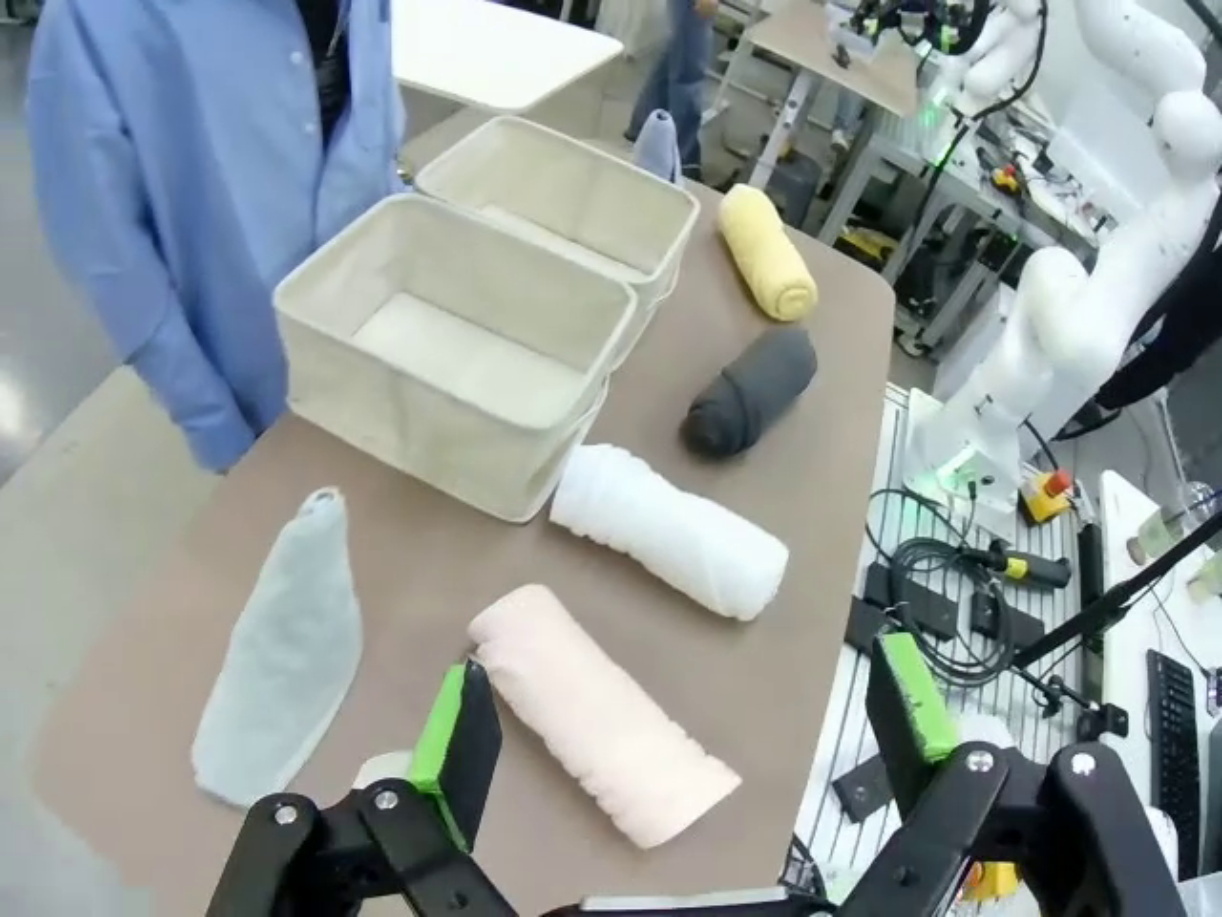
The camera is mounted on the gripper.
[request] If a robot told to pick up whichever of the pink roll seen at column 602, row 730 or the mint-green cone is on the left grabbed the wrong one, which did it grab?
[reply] The pink roll
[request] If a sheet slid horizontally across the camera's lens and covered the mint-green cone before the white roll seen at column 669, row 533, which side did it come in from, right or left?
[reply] Left
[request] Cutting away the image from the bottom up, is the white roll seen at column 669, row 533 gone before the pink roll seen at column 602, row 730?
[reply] No
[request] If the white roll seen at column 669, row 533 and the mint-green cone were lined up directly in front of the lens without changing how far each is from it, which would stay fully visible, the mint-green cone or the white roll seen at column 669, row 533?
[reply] The mint-green cone
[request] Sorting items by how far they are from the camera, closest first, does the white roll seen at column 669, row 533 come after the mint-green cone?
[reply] Yes
